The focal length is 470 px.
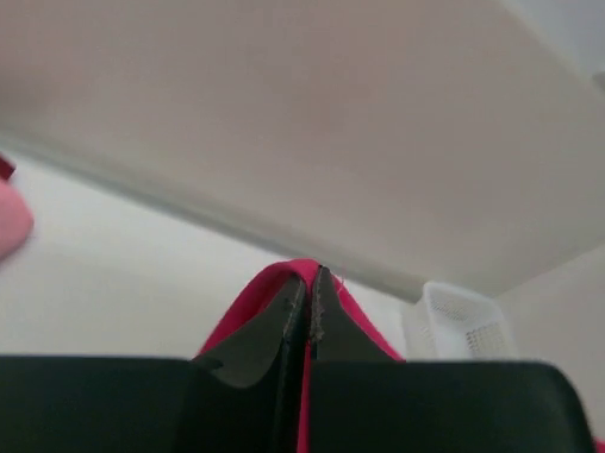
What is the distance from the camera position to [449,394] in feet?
0.105

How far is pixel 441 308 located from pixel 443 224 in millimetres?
252

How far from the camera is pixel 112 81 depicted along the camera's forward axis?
0.587 m

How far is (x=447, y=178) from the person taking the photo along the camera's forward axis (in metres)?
0.737

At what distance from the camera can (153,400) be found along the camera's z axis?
33 mm

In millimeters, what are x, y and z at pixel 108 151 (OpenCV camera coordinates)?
(-279, -108, 689)

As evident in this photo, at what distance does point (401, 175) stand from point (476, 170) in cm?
11.8

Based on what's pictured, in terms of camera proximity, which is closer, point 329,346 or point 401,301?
point 329,346

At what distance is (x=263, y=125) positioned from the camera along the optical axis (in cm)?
64.5

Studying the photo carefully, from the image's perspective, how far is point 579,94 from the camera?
1.960 feet

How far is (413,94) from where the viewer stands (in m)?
0.600

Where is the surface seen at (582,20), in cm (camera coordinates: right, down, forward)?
(34.5, -25.4, 54.9)

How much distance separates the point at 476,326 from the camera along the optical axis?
106.1 cm

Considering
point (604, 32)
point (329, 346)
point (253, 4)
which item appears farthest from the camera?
point (604, 32)

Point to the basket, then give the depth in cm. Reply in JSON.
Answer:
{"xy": [455, 319], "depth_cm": 104.9}

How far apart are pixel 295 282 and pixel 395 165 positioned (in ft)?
2.005

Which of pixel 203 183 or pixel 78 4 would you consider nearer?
pixel 78 4

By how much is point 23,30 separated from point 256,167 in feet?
1.081
